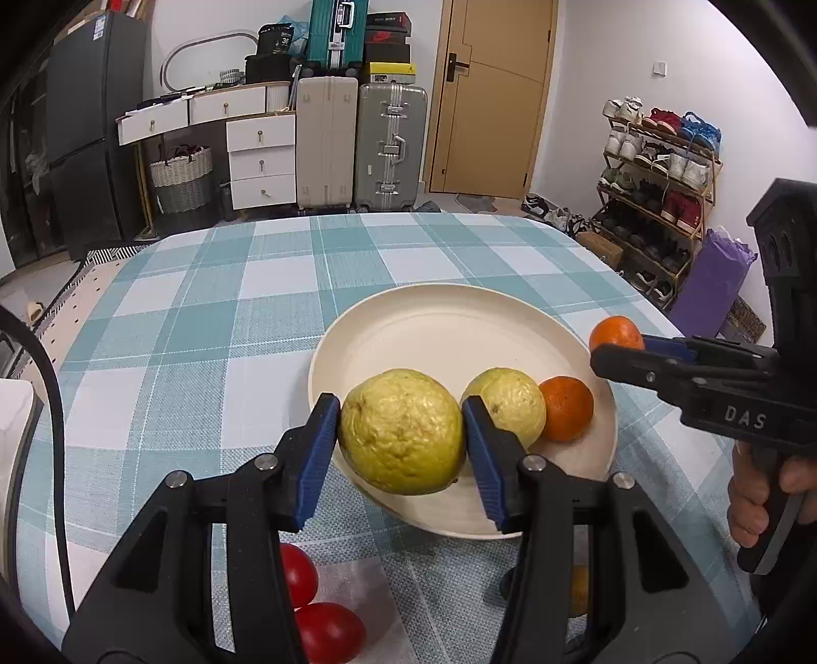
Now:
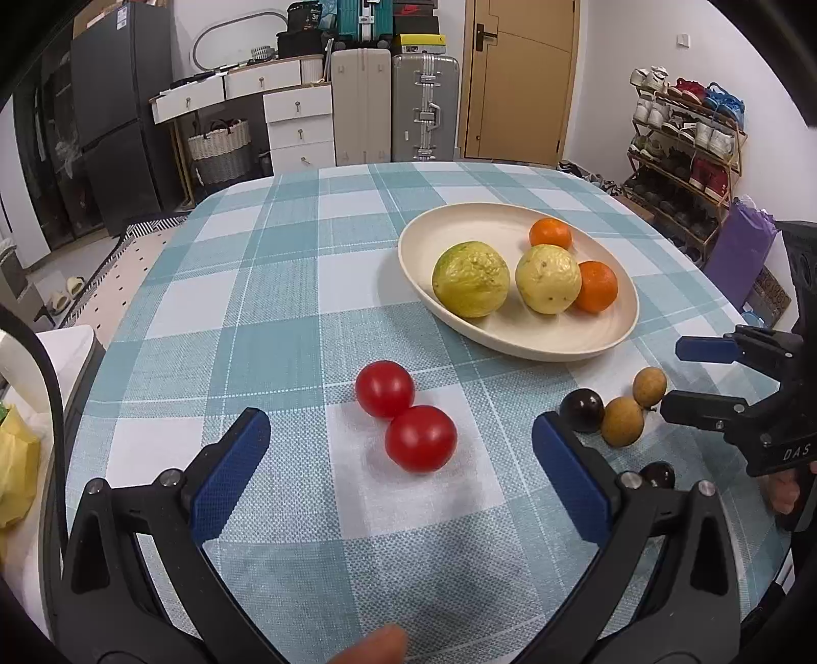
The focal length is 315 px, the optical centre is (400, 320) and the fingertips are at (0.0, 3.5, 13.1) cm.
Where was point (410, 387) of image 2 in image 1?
[311, 577]
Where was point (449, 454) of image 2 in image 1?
[354, 655]
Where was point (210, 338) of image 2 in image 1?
[115, 461]
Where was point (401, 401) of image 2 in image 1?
[300, 593]
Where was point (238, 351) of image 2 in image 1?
[140, 485]
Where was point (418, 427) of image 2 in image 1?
[318, 630]
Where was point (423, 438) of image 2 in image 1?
[324, 639]
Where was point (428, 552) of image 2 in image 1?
out of view
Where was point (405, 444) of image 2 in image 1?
[304, 644]
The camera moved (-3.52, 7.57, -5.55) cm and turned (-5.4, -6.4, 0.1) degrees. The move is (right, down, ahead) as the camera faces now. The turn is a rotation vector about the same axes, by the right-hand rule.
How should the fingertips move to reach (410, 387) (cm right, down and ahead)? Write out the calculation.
In image 1: (311, 577)
Lens distortion: too large to triangulate
Estimated depth ≈ 17.5 cm
Right of the camera = (x - centre x) × depth / focal length = (410 - 400) × 17.5 / 315 = 0.6 cm
Down from the camera = (y - centre y) × depth / focal length = (387 - 320) × 17.5 / 315 = 3.7 cm
From the fingertips = (right, down, depth) - fingertips = (0.6, 3.7, 17.5) - (0.0, 3.5, 13.1) = (0.6, 0.2, 4.4) cm
If I closed now, would that point be between the fingertips? no
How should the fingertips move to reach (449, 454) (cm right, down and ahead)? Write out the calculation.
In image 1: (354, 655)
Lens distortion: too large to triangulate
Estimated depth ≈ 15.2 cm
Right of the camera ≈ 2.5 cm
Down from the camera ≈ 7.0 cm
From the fingertips = (right, down, depth) - fingertips = (2.5, 7.0, 15.2) - (0.0, 3.5, 13.1) = (2.5, 3.5, 2.1) cm
If I closed now, would that point be between the fingertips? no
